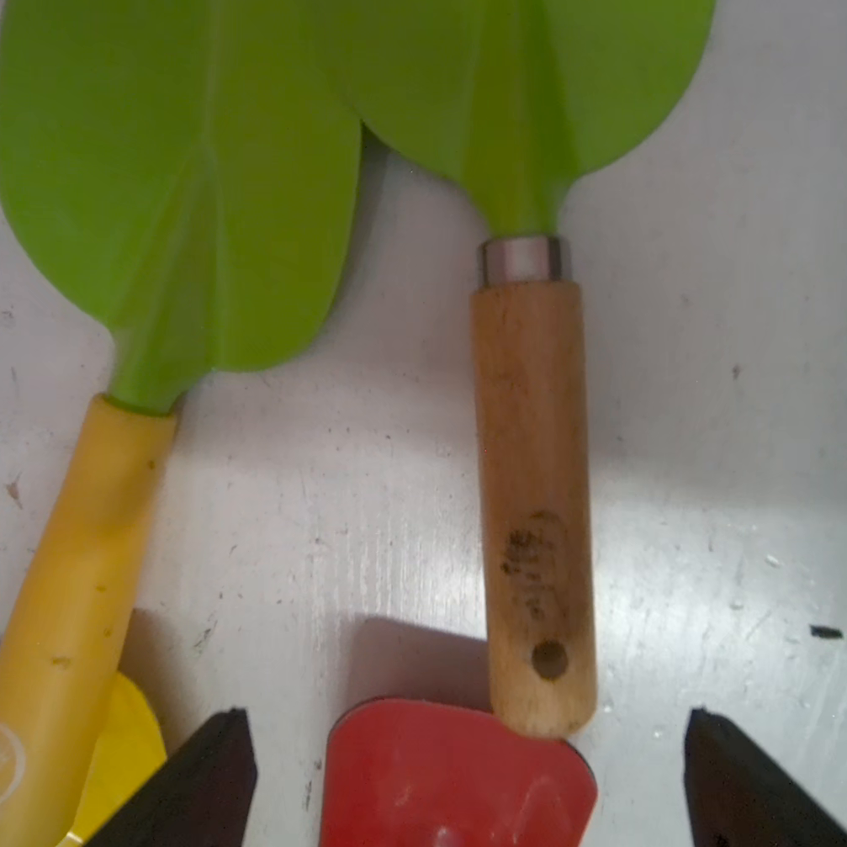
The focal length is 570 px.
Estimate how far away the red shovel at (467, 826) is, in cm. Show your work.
Actual size ≈ 6.7 cm
Edges: (322, 811), (581, 839)
Apparent size = √((581 - 322)² + (839 - 811)²) = 261 px
Distance = focal length × actual size / apparent size = 570 × 6.7 / 261 = 14.6 cm
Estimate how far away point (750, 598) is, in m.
0.134
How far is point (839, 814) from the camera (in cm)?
14.9
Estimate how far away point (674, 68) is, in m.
0.105
